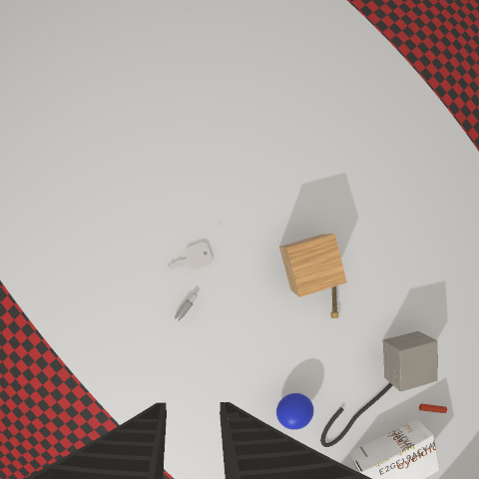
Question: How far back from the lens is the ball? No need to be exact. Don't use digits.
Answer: Fifteen inches

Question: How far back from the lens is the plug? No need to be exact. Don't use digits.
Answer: Sixteen inches

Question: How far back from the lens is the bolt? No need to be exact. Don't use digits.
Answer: Sixteen inches

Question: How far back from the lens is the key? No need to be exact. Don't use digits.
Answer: Sixteen inches

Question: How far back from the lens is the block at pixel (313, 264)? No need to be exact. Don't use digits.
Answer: Fourteen inches

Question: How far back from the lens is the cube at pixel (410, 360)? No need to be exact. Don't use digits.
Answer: Fourteen inches

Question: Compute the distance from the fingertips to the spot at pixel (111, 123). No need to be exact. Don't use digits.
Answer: Fifteen inches

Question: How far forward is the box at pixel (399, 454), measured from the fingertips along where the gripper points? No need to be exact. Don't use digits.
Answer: Eight inches

